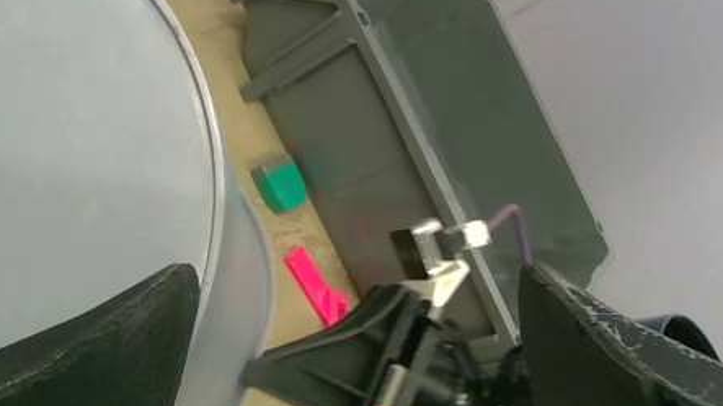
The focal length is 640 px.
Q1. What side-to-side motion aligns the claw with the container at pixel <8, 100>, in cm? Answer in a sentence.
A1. To line the gripper up with the container at pixel <8, 100>, it needs to move 11.6 centimetres to the left.

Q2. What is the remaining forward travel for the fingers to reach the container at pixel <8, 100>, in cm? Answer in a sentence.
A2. The along-axis distance from the fingertips to the container at pixel <8, 100> works out to 7.5 centimetres.

